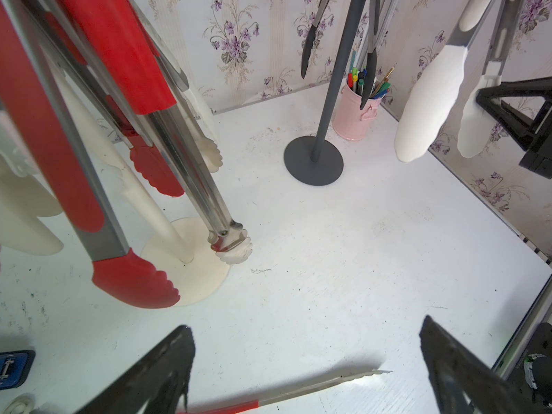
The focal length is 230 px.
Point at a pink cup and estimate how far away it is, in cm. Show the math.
Position in the image: (352, 121)
Opposite edges: (346, 139), (360, 97)
Apparent size = sqrt((360 - 346)**2 + (139 - 97)**2) = 44 px
Real size ~ 10.4 cm
Distance from the camera = focal length * real size / apparent size = 230 * 10.4 / 44 = 54.4 cm
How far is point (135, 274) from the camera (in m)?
0.14
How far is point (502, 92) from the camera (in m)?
0.24
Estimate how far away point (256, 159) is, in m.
0.51
